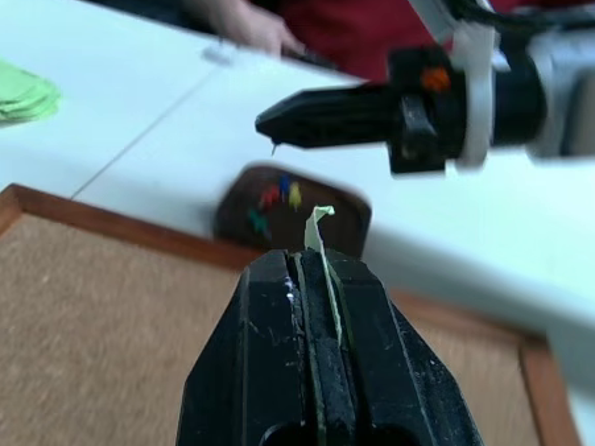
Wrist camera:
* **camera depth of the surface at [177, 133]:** 39.6 cm.
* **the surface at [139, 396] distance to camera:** 20.3 cm.
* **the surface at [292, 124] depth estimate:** 27.2 cm.
